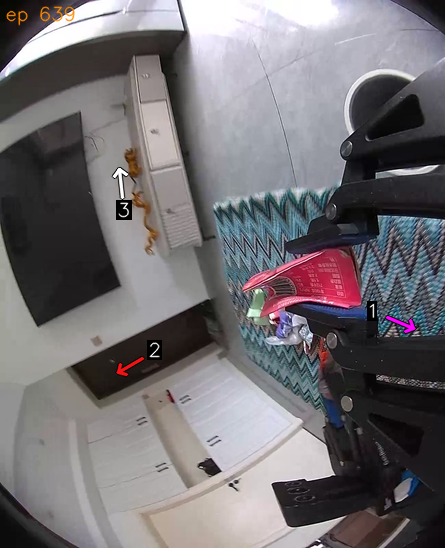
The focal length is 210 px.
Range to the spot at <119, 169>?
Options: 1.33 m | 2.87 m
1.33 m

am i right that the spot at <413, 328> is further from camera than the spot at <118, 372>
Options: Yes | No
No

